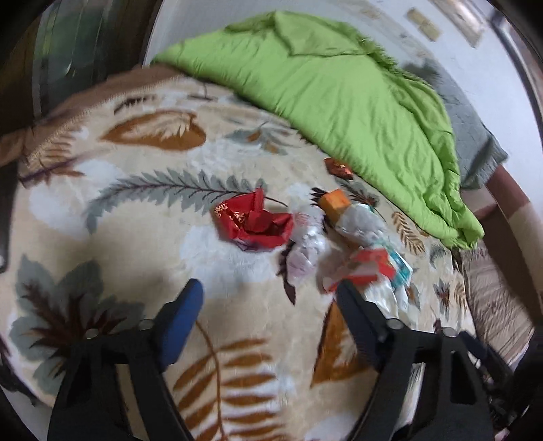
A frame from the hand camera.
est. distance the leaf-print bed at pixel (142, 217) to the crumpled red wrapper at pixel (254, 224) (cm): 11.3
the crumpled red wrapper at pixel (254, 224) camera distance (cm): 20.1
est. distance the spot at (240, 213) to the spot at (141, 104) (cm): 28.3
